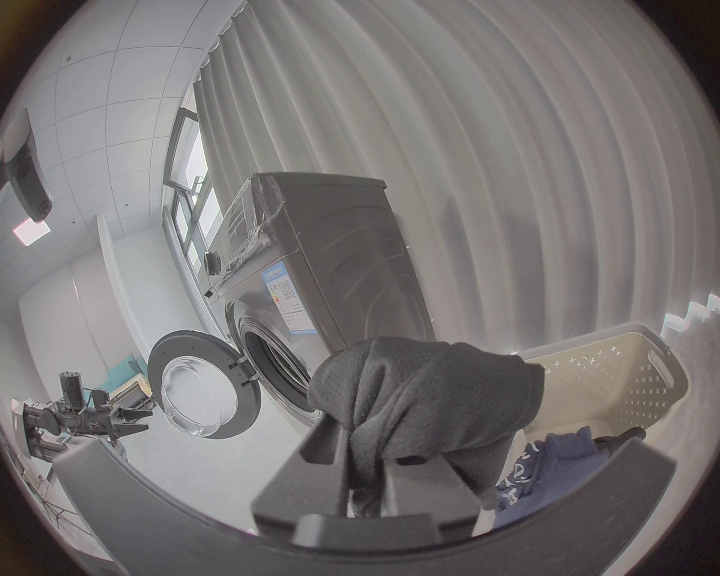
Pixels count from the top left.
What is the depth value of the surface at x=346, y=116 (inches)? 22 inches.
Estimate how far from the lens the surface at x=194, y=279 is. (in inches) 113 inches.
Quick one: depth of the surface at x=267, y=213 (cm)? 23 centimeters.
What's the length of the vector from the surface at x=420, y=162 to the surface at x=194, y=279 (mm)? 3954 millimeters.
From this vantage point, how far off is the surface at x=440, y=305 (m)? 0.74 meters.
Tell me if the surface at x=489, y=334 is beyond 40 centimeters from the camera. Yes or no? Yes.
